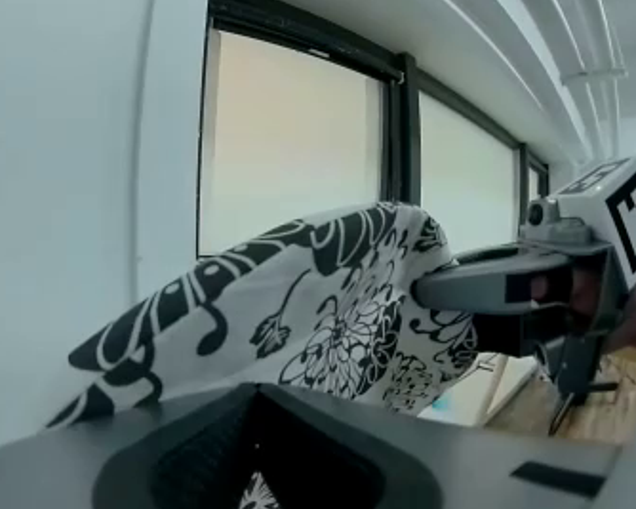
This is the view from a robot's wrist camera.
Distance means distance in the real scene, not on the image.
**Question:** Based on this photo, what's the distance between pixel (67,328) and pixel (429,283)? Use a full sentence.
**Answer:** A straight line from pixel (67,328) to pixel (429,283) would be 18.5 inches long.

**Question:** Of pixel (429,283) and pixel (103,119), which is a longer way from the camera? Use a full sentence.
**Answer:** Of pixel (429,283) and pixel (103,119), the one with the larger depth is pixel (103,119).

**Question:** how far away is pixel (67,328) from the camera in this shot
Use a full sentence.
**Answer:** Seen from the camera, pixel (67,328) lies at a depth of 12.6 inches.

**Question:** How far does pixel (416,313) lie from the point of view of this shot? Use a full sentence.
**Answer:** The distance from the camera to pixel (416,313) comes out to 8.2 inches.

